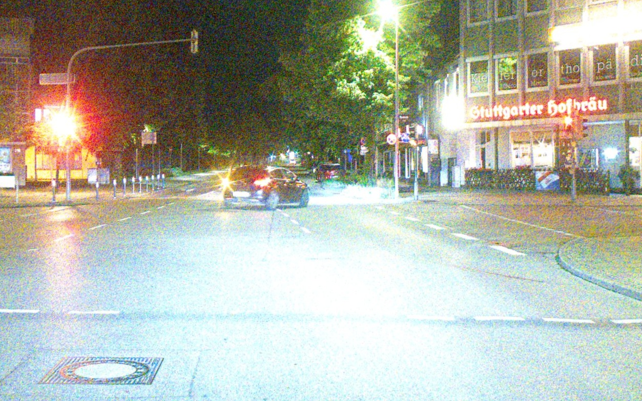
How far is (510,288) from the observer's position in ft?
34.6

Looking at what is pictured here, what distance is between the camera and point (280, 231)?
19.0 m

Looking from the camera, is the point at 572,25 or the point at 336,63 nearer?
the point at 572,25

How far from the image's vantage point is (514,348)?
7.16 meters

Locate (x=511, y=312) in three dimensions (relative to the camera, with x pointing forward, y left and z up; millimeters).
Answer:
(8884, -1999, -1114)

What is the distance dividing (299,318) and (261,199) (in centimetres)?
1915

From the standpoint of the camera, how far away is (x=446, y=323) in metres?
8.14

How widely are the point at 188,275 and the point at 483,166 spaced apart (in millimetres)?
36581

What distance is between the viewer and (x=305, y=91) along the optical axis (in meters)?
44.5

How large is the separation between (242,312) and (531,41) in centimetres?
3267

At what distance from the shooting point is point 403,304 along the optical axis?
9.22 m

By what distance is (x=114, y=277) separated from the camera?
10.8 m

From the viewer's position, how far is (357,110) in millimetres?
41503

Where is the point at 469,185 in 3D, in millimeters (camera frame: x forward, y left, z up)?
(41054, -7244, 728)

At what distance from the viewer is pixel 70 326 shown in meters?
7.65

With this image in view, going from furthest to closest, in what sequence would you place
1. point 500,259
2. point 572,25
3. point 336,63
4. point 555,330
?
point 336,63, point 572,25, point 500,259, point 555,330

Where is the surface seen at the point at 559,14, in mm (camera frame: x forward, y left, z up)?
(37235, -10662, 7922)

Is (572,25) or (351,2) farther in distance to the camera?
(351,2)

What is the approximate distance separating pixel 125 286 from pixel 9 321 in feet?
8.05

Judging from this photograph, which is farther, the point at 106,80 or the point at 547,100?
the point at 106,80

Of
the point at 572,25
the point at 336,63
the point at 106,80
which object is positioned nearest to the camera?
the point at 572,25

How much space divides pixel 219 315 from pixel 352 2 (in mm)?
35622

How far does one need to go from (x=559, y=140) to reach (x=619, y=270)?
88.6 ft
